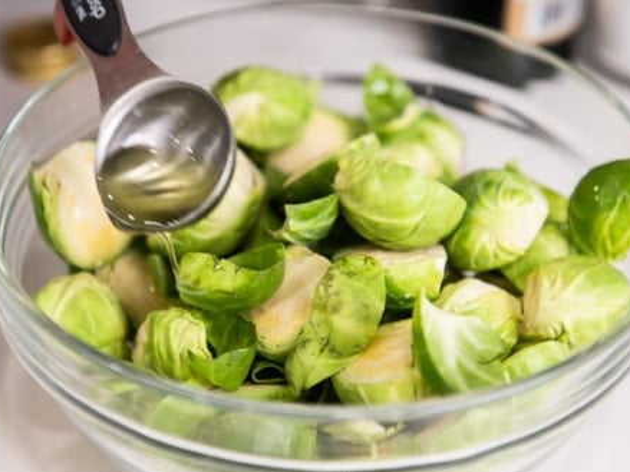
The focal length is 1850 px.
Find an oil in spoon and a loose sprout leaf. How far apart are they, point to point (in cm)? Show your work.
Oil in spoon: at (152, 188), depth ≈ 59.5 cm
Loose sprout leaf: at (231, 279), depth ≈ 56.8 cm
Gap in the image plane ≈ 4.0 cm
Depth gap = 59.5 - 56.8 = 2.7 cm
Straight-line distance = √(gap in the image plane² + depth gap²) = √(4.0² + 2.7²) = 4.8 cm
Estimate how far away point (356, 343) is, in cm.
56.1
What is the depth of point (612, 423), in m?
0.624
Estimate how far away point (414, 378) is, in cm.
55.5
